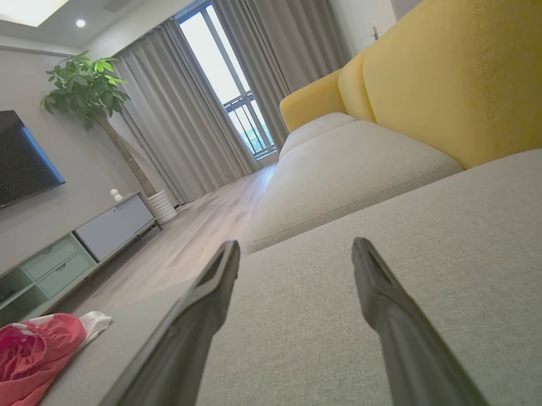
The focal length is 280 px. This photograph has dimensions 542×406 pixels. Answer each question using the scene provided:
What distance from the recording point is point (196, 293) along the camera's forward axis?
0.081 m

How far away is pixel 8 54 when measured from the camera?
2796 mm

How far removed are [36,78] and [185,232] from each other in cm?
223.9

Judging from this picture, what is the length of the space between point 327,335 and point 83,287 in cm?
290.5

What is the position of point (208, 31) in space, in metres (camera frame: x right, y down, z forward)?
(-0.782, -2.151, 3.683)

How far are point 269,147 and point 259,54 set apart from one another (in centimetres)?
113.1

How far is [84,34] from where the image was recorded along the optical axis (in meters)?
3.472

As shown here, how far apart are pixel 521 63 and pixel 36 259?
259.3cm

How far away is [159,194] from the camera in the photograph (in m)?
3.487

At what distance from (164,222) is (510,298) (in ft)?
11.982

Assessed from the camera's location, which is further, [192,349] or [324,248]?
[324,248]

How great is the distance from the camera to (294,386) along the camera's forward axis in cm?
21.7

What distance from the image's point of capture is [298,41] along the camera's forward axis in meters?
3.406

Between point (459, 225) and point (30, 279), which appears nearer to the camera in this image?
point (459, 225)

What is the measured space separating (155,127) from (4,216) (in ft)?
7.160

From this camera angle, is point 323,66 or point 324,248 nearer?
point 324,248

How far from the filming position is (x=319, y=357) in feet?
0.752

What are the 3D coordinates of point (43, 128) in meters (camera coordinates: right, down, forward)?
(-2.197, -0.720, 2.835)

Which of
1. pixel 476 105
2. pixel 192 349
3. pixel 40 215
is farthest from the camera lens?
pixel 40 215

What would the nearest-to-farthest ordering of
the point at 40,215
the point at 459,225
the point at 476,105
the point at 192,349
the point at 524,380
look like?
the point at 192,349, the point at 524,380, the point at 459,225, the point at 476,105, the point at 40,215

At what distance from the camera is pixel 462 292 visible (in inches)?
8.66

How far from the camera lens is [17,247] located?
7.239 ft

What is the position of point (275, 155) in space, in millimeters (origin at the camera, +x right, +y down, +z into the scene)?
(71, -650, 3925)
